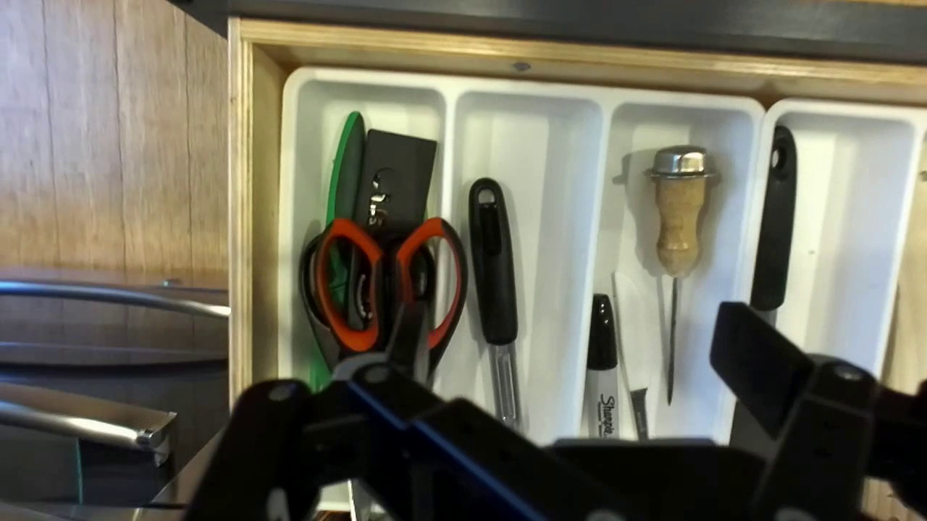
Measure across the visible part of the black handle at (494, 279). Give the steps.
True span ≈ 11.1 cm
Edges: (485, 178), (500, 344)
Span in the image = sqrt((500 - 485)^2 + (344 - 178)^2) = 167 px
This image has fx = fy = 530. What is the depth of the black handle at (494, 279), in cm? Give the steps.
Distance from the camera = focal length * true span / span in the image = 530 * 11.1 / 167 = 35.2 cm
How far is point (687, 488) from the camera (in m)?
0.09
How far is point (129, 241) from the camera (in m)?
1.10
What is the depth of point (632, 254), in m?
0.37
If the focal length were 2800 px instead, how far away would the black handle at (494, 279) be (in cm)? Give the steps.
Distance from the camera = focal length * true span / span in the image = 2800 * 11.1 / 167 = 186.1 cm
